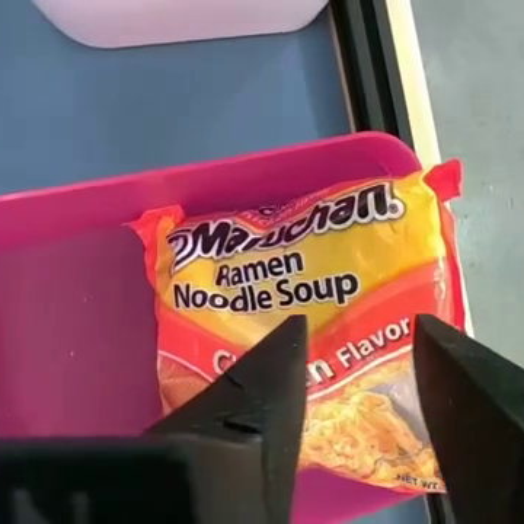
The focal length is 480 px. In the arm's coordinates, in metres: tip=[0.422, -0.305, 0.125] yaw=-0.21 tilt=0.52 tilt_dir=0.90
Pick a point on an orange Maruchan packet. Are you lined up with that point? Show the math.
Orange Maruchan packet: at (339, 256)
Going straight down, the gripper lands at: (341, 339)
Offset right in the image ≈ 0.000 m
Offset up in the image ≈ 0.025 m
Image right, in the arm's axes = (cos(yaw), sin(yaw)) = (cos(-0.21), sin(-0.21)) = (0.978, -0.208)
Image up, in the arm's axes = (-sin(yaw), cos(yaw)) = (0.208, 0.978)
Move = offset right × image right + offset up × image up = 0.000 × (0.978, -0.208) + 0.025 × (0.208, 0.978) = (0.005, 0.024) m
New position = tip + move = (0.422, -0.305) + (0.005, 0.024) = (0.427, -0.281) m
Length of the move = √(0.005² + 0.024²) = 0.025 m
Lined up (within 0.02 m)? 0.025 ≥ 0.02, so no
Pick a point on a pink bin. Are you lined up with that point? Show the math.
Pink bin: at (10, 315)
Going straight down, the gripper lands at: (341, 339)
Offset right in the image ≈ -0.114 m
Offset up in the image ≈ 0.006 m
Image right, in the arm's axes = (cos(yaw), sin(yaw)) = (cos(-0.21), sin(-0.21)) = (0.978, -0.208)
Image up, in the arm's axes = (-sin(yaw), cos(yaw)) = (0.208, 0.978)
Move = offset right × image right + offset up × image up = -0.114 × (0.978, -0.208) + 0.006 × (0.208, 0.978) = (-0.110, 0.030) m
New position = tip + move = (0.422, -0.305) + (-0.110, 0.030) = (0.312, -0.275) m
Length of the move = √((-0.110)² + 0.030²) = 0.114 m
Lined up (within 0.02 m)? 0.114 ≥ 0.02, so no
